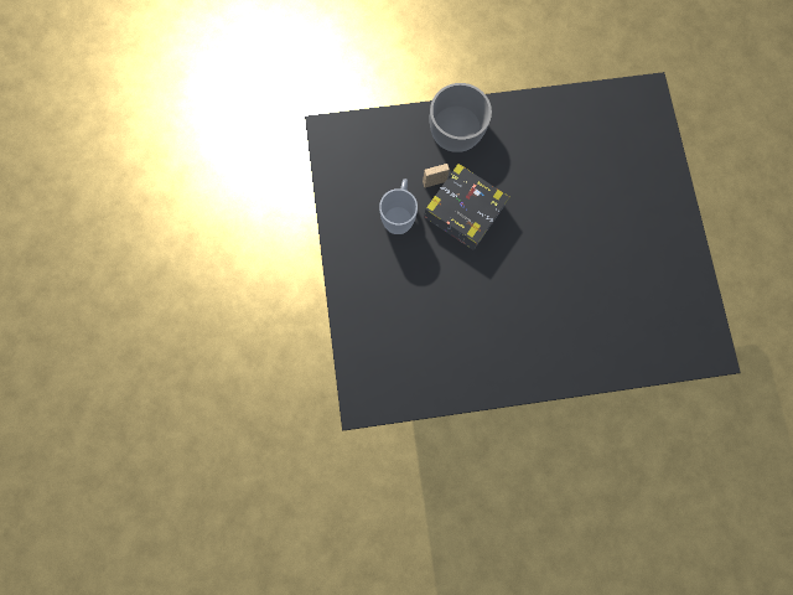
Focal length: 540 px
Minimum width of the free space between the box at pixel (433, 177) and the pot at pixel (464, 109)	5 cm
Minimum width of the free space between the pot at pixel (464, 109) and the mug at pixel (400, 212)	11 cm
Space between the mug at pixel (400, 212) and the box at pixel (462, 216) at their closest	2 cm
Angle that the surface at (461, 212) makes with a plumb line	90°
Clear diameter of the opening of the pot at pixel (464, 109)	11 cm
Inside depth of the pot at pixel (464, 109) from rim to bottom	7 cm
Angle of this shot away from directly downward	10°
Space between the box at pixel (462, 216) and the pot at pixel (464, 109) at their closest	4 cm
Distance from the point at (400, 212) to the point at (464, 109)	26 cm
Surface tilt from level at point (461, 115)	0°
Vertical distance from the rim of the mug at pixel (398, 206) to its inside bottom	8 cm
